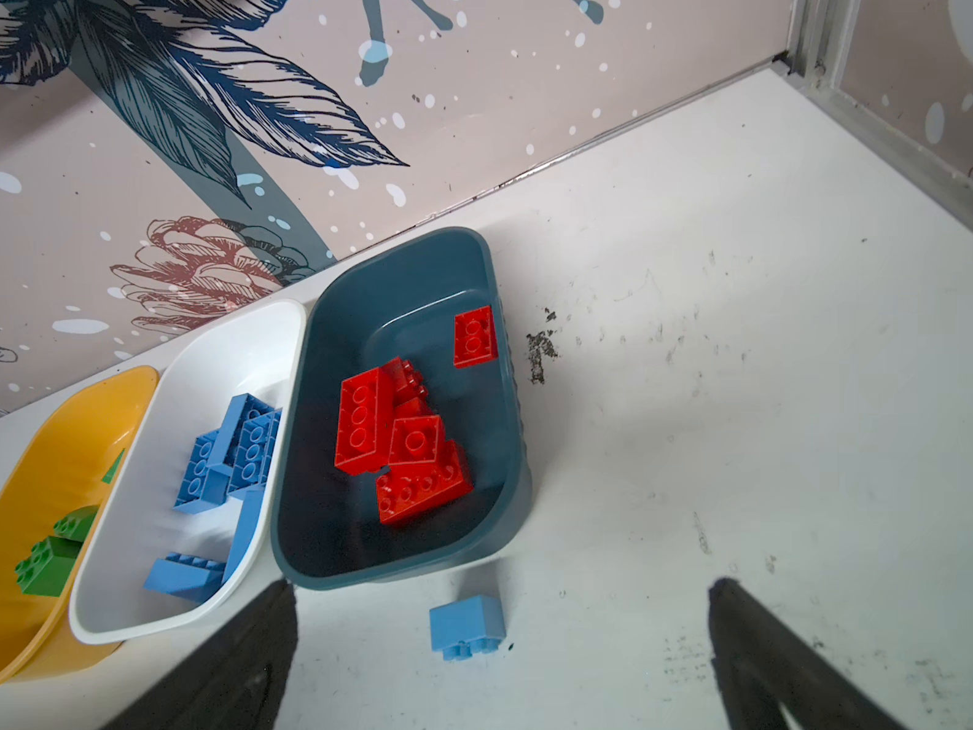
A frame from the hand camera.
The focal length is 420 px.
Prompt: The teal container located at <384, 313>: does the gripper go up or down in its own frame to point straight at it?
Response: In the gripper's frame, pointing straight at the teal container located at <384, 313> requires the gripper to move down.

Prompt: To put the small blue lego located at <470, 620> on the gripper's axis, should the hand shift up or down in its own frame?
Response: It's down.

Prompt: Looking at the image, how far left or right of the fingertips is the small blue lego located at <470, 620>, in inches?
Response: It's 0.6 inches left.

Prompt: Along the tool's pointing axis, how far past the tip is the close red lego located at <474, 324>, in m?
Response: Approx. 0.252 meters.

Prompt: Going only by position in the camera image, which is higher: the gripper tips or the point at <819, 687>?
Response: In the camera image, the gripper tips appear higher than the point at <819, 687>.

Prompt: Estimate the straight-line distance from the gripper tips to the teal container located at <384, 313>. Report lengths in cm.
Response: My estimate: 33.1 centimeters.

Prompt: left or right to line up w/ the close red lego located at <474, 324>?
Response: The close red lego located at <474, 324>? left.

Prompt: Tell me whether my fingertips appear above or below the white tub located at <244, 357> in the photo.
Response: In the photo, the fingertips are below the white tub located at <244, 357>.

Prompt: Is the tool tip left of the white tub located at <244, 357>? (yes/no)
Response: no

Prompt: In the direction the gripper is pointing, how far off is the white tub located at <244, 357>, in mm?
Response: Close to 317 millimeters.

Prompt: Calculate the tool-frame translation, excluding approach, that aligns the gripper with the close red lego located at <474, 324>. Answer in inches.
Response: It's 0.8 inches left and 1.5 inches down in the gripper's frame.

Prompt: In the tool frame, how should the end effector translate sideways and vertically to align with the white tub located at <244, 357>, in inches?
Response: To line the gripper up with the white tub located at <244, 357> in its own frame, it should move 10.1 inches left and 3.8 inches down.

